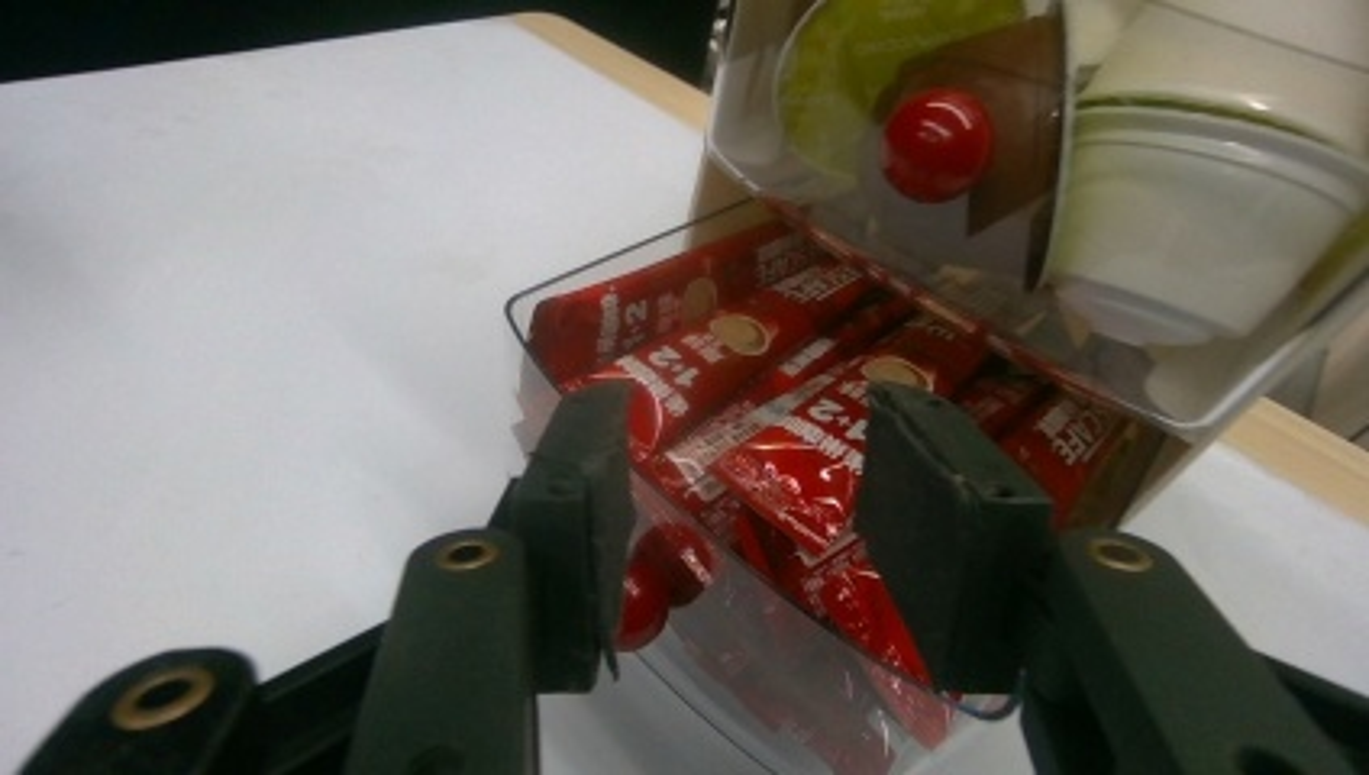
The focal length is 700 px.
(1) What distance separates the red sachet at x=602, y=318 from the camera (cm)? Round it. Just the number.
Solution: 17
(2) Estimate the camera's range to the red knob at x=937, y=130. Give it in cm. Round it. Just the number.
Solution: 11
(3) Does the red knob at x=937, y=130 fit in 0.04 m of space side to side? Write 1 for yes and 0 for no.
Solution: 1
